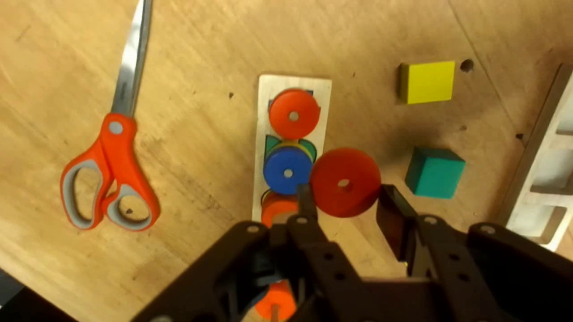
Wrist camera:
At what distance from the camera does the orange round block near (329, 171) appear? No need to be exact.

16 cm.

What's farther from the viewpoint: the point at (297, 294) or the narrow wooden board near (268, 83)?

The narrow wooden board near (268, 83).

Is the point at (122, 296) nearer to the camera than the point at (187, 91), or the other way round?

The point at (187, 91).

